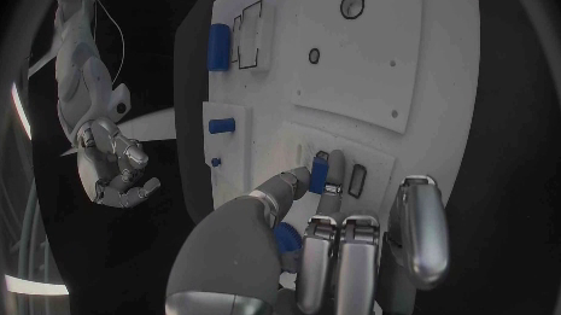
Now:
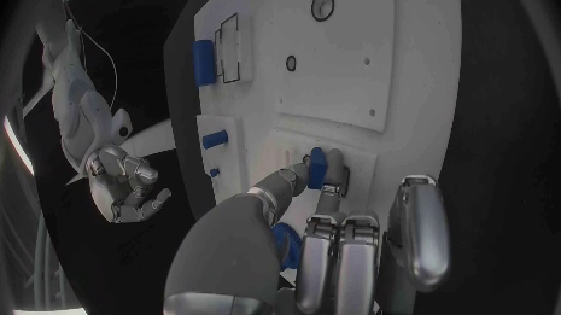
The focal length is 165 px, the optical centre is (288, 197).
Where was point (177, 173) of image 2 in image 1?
[174, 164]
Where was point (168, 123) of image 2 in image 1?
[171, 111]
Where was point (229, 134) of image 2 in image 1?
[237, 123]
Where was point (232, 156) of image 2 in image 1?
[237, 146]
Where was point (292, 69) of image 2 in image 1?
[314, 62]
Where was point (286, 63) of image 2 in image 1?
[309, 55]
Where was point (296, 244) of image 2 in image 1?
[297, 243]
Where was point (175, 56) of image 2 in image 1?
[187, 41]
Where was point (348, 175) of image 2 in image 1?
[363, 176]
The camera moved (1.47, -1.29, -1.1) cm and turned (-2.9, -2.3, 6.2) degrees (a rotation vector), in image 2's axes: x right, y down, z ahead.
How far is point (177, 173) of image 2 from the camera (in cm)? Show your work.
Same point in image 1: (174, 164)
Lens distortion: too large to triangulate
Depth by eye ≈ 125.9 cm
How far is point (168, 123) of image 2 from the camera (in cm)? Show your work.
Same point in image 1: (171, 111)
Lens distortion: too large to triangulate
Depth by eye ≈ 111.6 cm
